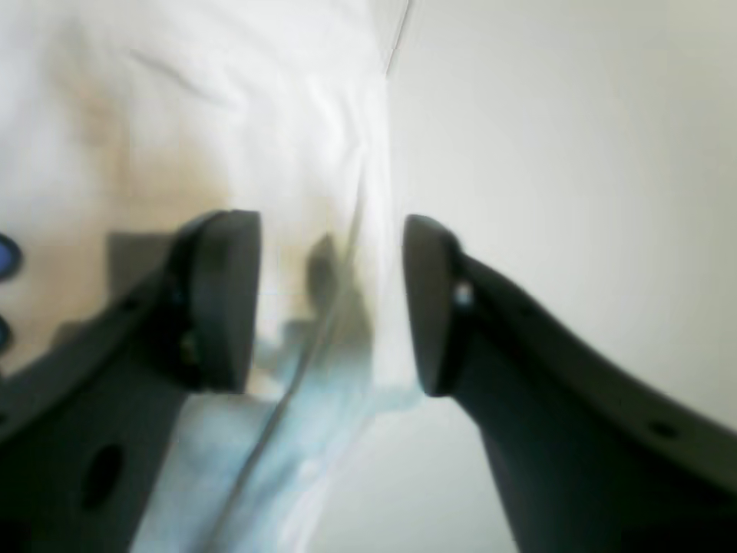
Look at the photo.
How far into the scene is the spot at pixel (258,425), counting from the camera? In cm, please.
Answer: The depth is 17.6 cm.
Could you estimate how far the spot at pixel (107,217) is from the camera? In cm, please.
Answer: About 14.4 cm from the camera.
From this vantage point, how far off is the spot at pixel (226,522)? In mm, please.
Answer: Roughly 175 mm.
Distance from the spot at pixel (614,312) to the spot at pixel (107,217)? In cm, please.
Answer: Estimated: 24.7 cm.
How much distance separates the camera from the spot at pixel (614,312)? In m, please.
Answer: Roughly 0.237 m from the viewpoint.
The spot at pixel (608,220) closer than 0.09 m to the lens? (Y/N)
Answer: N
